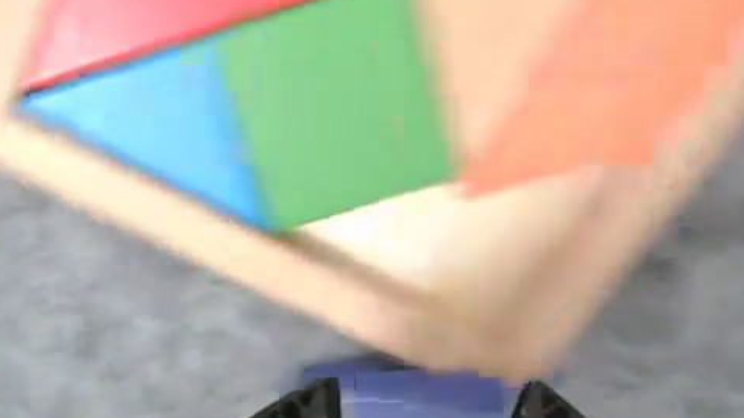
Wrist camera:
Query: If this photo were turned upside down, would the blue triangle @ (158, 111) show up to the left or right of the green square?
Result: right
Query: The arm nudges the green square directly toward the blue triangle. In which image direction does the green square move, left or right?
Result: left
